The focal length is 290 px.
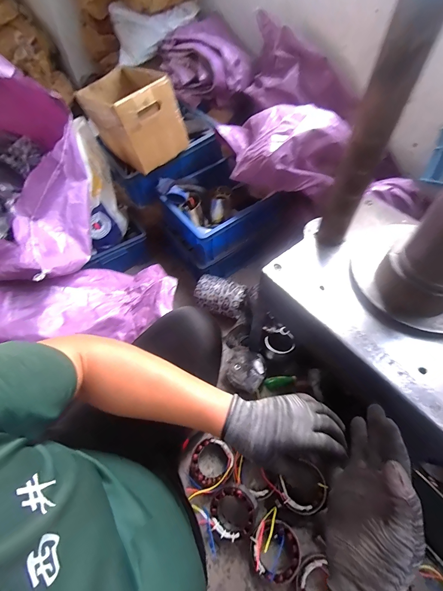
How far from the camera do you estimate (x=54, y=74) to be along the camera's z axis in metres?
1.533

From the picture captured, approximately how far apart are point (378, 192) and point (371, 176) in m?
0.286

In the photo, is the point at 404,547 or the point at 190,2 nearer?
the point at 404,547

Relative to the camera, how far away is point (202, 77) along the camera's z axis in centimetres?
101.9

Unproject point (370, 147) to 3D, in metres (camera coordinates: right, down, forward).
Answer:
(0.241, -0.240, 0.471)

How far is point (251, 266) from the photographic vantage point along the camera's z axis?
1161 mm

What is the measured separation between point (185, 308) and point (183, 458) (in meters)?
0.505

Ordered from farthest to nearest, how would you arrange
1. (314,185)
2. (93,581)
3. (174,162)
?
(174,162) → (314,185) → (93,581)

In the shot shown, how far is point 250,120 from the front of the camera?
93.2 cm

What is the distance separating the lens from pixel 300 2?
3.353 ft

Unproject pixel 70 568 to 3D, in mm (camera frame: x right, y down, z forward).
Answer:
(-119, 213, 228)

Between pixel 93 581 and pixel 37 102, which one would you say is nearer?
pixel 93 581

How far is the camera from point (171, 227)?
1142mm

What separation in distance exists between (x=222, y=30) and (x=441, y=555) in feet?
6.049

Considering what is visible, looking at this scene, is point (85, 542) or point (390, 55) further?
point (390, 55)

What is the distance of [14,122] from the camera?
0.722m

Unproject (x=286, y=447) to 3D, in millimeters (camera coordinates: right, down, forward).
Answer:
(86, 200, 384)

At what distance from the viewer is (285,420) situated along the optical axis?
1.298 feet

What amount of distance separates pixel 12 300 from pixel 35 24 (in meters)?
1.736

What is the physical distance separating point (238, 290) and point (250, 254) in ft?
0.666

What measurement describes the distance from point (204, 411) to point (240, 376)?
503mm

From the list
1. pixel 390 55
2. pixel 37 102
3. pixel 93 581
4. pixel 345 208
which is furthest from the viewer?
pixel 37 102

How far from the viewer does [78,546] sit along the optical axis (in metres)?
0.244
